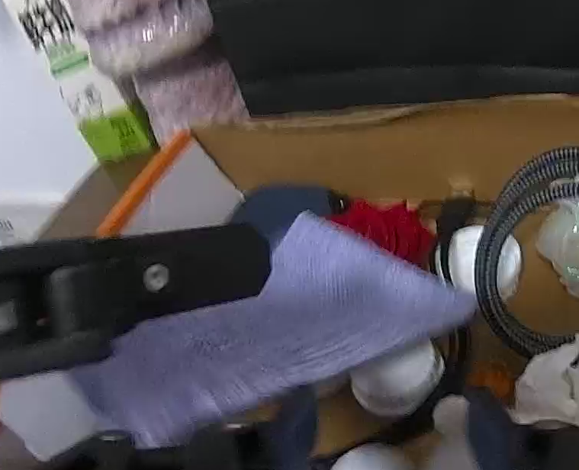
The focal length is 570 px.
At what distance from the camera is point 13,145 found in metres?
0.837

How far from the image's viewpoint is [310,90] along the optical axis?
1.155 feet

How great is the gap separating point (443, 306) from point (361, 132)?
0.106m

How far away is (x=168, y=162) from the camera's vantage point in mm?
322

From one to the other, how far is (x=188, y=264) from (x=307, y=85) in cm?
25.4

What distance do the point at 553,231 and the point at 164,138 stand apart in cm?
33.1

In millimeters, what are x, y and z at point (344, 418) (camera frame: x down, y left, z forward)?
(75, -21, 222)

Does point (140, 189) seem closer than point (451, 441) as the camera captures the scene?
No

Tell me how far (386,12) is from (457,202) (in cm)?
11.2

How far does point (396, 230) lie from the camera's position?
259 millimetres

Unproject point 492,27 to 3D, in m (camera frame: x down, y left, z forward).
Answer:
(-0.107, -0.099, 0.262)

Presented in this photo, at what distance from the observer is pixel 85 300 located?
0.094 m

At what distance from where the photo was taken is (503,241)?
0.227 metres

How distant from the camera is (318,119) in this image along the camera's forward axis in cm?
29.6

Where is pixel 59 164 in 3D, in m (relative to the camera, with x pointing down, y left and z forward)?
(-0.107, 0.352, 0.807)

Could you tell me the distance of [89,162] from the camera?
764mm

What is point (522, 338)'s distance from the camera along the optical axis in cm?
20.5

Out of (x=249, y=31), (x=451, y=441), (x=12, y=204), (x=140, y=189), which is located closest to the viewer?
(x=451, y=441)

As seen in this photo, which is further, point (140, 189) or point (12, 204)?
point (12, 204)

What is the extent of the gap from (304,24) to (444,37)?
0.085 metres

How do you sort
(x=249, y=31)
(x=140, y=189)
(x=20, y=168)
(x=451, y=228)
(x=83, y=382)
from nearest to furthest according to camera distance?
(x=83, y=382)
(x=451, y=228)
(x=140, y=189)
(x=249, y=31)
(x=20, y=168)

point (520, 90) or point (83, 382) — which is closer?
point (83, 382)

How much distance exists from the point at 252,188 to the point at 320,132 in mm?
69
